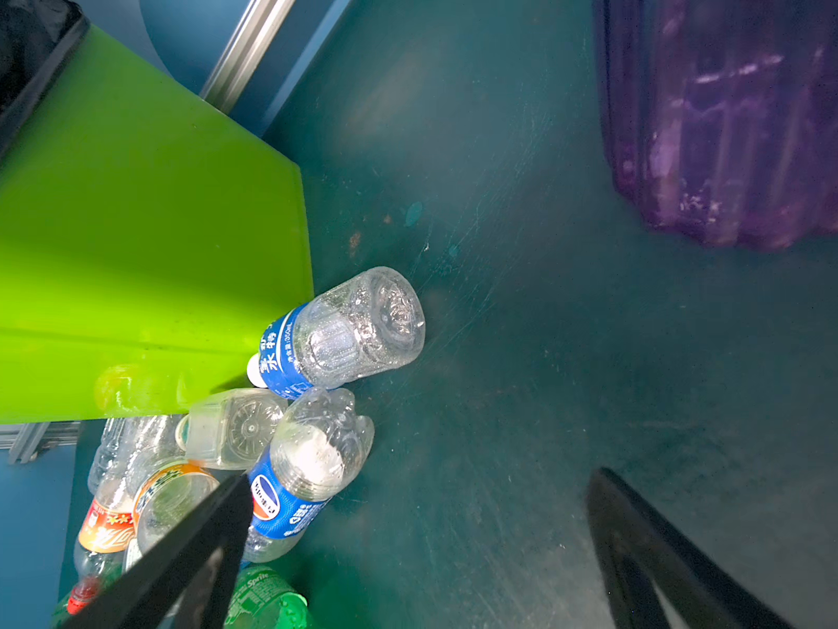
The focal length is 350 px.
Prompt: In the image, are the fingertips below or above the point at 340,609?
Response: above

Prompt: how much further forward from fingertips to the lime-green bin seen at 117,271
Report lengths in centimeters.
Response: around 13.8 cm

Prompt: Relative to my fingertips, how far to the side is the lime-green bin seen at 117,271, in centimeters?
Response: 17.7 cm to the left

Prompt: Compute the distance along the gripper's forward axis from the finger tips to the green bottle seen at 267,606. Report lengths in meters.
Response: around 0.063 m

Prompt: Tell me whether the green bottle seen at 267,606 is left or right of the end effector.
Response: left

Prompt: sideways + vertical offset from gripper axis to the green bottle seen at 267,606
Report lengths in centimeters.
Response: 9.5 cm to the left and 20.0 cm down

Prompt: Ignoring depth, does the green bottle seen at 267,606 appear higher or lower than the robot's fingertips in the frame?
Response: lower

